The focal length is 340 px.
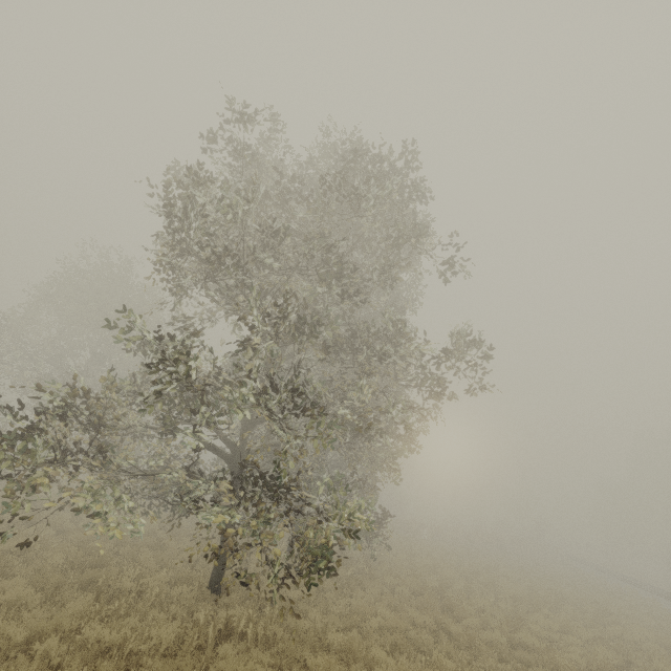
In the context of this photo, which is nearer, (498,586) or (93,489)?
(93,489)

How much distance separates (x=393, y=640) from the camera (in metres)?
8.70

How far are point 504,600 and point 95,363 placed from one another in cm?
2715

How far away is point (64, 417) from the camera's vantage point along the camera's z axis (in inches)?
274

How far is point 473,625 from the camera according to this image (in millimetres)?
11062

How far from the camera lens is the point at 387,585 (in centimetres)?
1451

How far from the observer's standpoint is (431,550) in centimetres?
2508

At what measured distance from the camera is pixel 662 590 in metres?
26.4

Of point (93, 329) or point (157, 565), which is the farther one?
point (93, 329)

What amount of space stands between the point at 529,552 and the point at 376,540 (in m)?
34.0

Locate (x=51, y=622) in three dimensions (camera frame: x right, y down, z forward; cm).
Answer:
(-519, 524, 614)

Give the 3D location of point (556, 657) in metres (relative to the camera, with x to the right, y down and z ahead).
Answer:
(6.11, 8.93, 9.29)

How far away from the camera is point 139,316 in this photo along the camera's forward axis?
21.4 ft

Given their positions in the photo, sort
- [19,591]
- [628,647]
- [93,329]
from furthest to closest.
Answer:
[93,329], [628,647], [19,591]

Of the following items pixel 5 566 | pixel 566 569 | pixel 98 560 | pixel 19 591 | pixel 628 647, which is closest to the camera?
pixel 19 591

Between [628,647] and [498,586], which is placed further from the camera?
[498,586]

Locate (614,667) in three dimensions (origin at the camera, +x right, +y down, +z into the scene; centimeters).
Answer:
(865, 1027, 1038)

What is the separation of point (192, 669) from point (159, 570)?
5285 millimetres

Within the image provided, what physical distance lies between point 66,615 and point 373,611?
8028 mm

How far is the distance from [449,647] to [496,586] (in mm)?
11204
